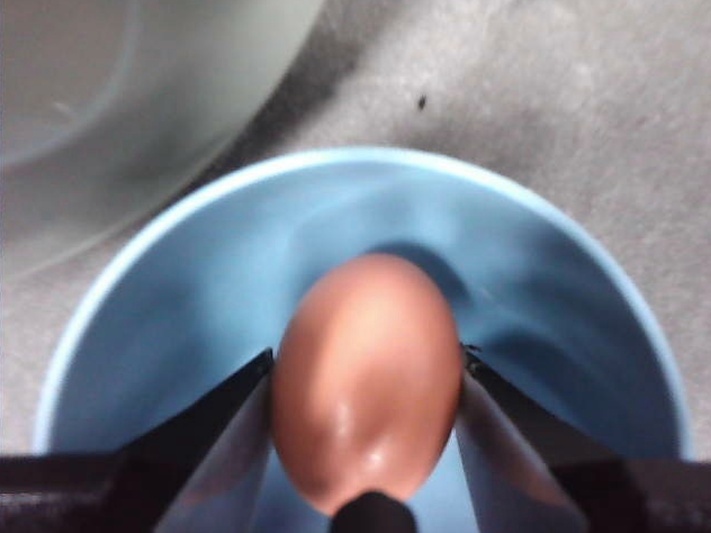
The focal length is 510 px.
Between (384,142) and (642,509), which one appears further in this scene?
(384,142)

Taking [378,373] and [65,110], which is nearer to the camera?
[378,373]

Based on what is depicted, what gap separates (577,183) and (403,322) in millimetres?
81

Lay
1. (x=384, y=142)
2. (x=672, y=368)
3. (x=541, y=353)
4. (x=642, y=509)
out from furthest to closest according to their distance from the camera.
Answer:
1. (x=384, y=142)
2. (x=541, y=353)
3. (x=672, y=368)
4. (x=642, y=509)

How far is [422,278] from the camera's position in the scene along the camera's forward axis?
0.386ft

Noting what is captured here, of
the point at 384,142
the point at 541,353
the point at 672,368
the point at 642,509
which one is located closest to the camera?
the point at 642,509

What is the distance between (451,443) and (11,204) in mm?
126

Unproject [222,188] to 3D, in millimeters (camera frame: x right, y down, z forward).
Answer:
(-24, -14, 93)

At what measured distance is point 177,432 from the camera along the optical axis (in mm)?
87

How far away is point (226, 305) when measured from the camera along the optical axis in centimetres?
12.4

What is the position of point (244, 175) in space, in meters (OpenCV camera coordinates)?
(-0.020, -0.017, 0.093)

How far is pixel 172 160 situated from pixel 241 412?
5.7cm

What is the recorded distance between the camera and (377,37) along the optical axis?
0.153 m

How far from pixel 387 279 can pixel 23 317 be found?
0.111m

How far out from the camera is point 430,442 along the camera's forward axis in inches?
4.11

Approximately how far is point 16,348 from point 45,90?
74 mm

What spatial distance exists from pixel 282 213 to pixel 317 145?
5.1 centimetres

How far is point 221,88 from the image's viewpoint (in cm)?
11.4

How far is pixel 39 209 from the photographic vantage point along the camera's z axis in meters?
0.118

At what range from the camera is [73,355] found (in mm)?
92

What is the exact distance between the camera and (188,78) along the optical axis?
12.3cm

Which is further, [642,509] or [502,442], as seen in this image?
[502,442]

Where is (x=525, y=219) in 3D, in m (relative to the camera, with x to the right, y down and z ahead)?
(0.033, -0.009, 0.098)
